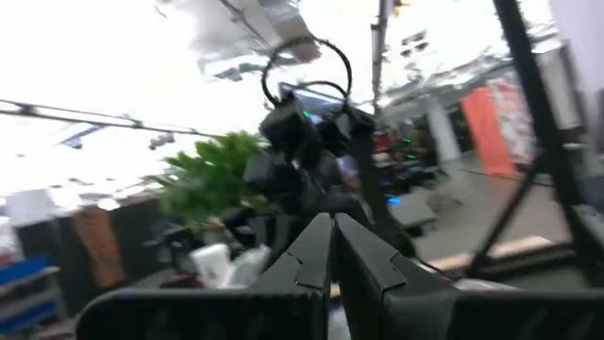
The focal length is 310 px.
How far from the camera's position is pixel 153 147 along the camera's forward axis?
467.3cm

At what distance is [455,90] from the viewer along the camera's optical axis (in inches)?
191.11

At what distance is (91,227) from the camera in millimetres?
4329

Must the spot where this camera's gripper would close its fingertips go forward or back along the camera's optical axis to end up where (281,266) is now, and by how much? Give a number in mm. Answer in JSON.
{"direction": "back", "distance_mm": 44}

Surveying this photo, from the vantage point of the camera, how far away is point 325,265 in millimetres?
67

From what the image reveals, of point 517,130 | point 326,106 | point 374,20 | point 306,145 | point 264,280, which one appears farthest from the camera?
point 517,130

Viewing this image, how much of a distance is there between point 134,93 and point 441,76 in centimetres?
445.2

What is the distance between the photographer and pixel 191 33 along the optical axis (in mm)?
3386

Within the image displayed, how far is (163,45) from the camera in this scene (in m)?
3.44

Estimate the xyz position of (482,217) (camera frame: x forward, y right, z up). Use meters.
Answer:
(3.477, 2.039, -0.514)

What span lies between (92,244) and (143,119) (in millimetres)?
1925

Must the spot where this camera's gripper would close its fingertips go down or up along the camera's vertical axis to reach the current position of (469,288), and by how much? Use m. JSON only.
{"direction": "down", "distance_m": 0.188}

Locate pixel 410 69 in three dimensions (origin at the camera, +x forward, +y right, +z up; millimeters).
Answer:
(4678, 1619, 1586)

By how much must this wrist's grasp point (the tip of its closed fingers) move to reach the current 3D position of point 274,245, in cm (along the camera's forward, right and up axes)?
(22.7, -4.4, -6.0)

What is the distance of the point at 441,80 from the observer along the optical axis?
4.78m

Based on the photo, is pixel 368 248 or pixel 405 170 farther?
pixel 405 170

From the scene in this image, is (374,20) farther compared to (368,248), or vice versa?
(374,20)

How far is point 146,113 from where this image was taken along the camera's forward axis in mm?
4287

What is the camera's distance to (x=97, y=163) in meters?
4.43

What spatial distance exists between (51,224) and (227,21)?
3.57 meters

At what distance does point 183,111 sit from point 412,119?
3485mm

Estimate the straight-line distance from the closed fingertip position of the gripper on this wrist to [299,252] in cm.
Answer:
3.7

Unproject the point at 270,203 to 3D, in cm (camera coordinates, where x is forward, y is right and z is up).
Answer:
(36.0, -4.0, -3.6)

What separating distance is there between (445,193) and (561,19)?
248.3 cm

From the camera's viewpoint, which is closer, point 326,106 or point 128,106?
point 326,106

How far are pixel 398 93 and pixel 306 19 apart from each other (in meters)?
2.17

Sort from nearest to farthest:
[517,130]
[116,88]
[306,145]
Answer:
[306,145] < [116,88] < [517,130]
